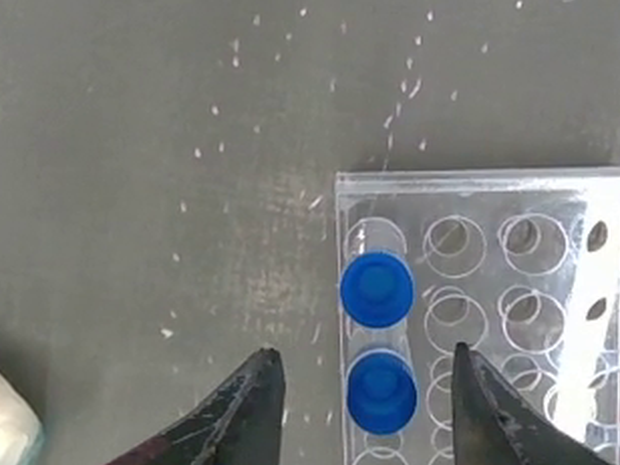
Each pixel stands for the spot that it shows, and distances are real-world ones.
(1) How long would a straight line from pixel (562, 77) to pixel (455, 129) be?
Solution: 32 millimeters
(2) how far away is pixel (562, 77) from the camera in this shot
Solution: 210 millimeters
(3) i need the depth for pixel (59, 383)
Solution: 236 millimeters
